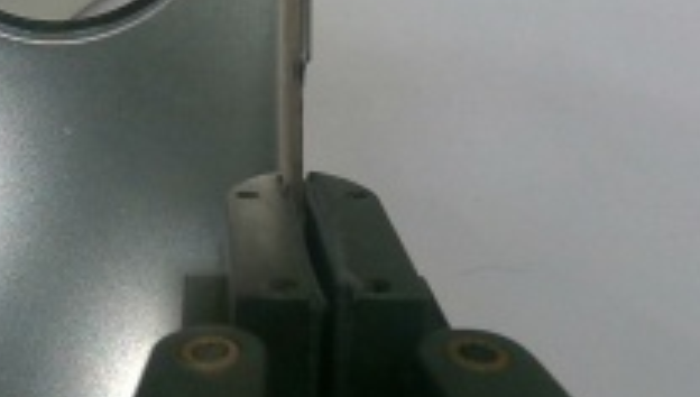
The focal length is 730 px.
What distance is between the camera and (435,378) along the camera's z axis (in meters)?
0.07

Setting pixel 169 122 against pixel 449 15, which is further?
pixel 449 15

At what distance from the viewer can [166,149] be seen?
4.57 inches

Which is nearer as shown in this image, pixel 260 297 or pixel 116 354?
pixel 260 297

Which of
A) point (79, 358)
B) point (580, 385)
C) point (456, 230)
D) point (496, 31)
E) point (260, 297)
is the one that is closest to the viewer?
point (260, 297)

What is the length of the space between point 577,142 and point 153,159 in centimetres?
19.5

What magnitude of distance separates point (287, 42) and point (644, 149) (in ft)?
0.62

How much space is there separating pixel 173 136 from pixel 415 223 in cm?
15.0

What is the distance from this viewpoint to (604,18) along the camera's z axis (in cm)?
30.8

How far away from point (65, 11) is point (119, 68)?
0.21 m

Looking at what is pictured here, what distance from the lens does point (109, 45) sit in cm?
11.9

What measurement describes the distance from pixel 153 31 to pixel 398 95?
17.4 centimetres

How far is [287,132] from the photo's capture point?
119mm

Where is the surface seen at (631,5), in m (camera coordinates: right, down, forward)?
(0.109, -0.077, 0.312)

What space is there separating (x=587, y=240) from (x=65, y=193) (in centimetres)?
18.7

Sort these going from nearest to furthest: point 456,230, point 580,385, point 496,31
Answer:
point 580,385, point 456,230, point 496,31

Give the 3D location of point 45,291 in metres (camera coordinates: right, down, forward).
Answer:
(-0.048, 0.015, 0.109)

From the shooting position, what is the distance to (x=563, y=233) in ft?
0.84

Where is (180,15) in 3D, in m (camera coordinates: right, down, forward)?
(-0.029, -0.031, 0.122)

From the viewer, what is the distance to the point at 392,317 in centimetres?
7.8

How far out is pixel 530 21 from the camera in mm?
307

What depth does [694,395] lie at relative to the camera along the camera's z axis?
0.23m
